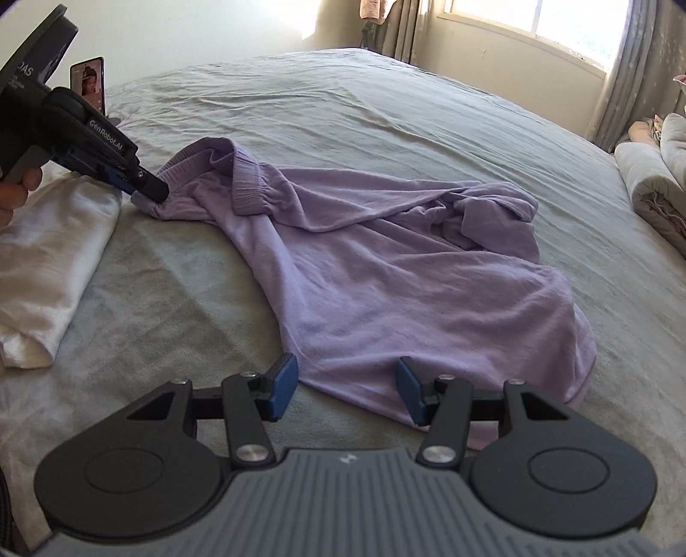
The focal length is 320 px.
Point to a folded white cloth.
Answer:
[47,266]

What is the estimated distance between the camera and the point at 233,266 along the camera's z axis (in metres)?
0.213

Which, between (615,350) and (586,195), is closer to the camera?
(615,350)

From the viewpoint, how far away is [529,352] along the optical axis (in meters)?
0.160

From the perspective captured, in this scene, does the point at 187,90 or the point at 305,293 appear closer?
the point at 305,293

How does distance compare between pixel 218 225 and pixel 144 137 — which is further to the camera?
pixel 144 137

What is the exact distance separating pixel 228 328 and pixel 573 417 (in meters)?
0.171

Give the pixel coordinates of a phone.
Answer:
(88, 82)

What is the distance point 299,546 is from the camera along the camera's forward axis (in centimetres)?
3.6

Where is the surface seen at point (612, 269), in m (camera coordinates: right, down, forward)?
(0.329, -0.019, 0.293)

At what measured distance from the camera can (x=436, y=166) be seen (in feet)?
1.254

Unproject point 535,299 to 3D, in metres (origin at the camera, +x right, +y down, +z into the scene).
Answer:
(0.118, 0.009, 0.175)

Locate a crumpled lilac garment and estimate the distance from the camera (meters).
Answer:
(386, 274), 0.221 meters

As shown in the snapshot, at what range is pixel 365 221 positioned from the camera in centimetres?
25.6

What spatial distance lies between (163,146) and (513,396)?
44.2 centimetres

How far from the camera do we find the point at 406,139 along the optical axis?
1.454 ft

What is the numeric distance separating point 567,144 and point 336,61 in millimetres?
920

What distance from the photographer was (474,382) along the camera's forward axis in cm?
15.7

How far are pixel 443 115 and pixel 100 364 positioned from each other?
0.727 metres

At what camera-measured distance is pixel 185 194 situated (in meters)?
0.255
